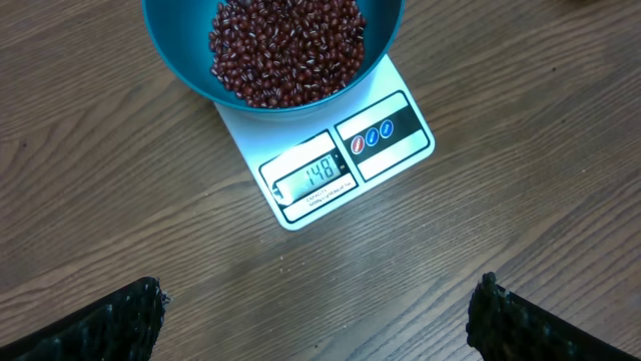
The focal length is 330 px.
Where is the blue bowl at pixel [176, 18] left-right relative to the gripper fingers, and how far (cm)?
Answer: left by 10.2 centimeters
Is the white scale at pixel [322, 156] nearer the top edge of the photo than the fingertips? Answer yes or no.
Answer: yes
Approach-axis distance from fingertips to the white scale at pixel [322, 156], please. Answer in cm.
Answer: 18.7 centimeters
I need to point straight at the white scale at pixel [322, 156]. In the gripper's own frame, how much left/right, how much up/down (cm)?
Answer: right by 0.1 centimeters, down by 3.1 centimeters
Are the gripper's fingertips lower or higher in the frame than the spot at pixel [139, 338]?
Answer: higher
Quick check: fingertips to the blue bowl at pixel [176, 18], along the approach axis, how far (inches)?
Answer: 7.3 inches
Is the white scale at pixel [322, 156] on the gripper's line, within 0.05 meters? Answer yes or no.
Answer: yes
